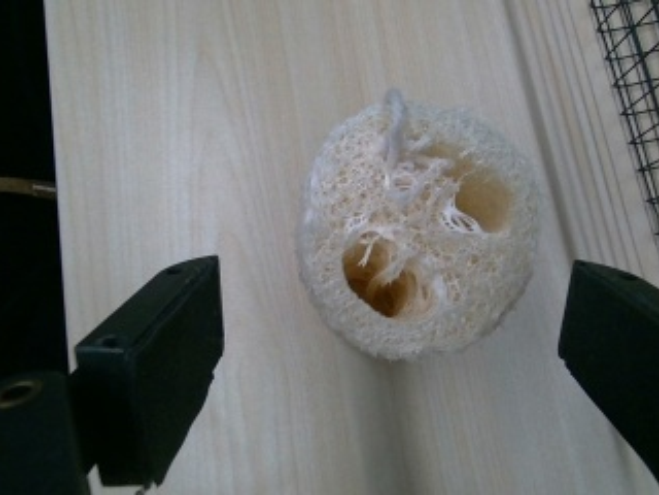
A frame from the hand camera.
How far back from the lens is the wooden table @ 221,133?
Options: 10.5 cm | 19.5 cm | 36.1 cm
19.5 cm

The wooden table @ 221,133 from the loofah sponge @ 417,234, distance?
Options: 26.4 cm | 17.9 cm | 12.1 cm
12.1 cm

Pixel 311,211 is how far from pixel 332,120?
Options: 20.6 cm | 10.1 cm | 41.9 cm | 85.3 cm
10.1 cm

